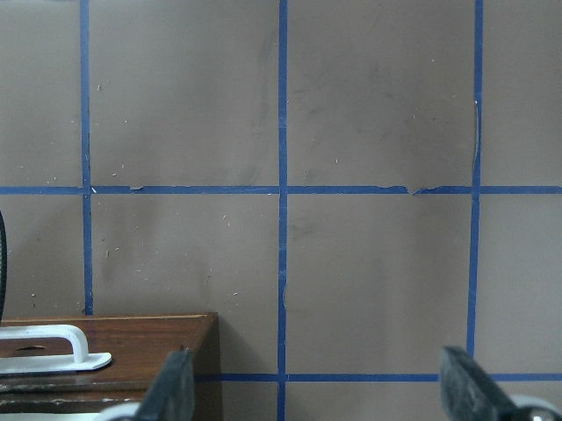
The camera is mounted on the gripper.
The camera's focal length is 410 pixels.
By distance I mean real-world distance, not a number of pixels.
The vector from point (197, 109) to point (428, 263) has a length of 13.6 inches.
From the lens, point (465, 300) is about 20.1 inches away.
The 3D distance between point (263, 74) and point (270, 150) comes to 3.7 inches.
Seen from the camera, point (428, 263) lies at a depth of 20.0 inches.
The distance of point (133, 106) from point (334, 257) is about 12.2 inches.
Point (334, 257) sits 20.1 inches from the camera.
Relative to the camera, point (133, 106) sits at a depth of 19.7 inches.
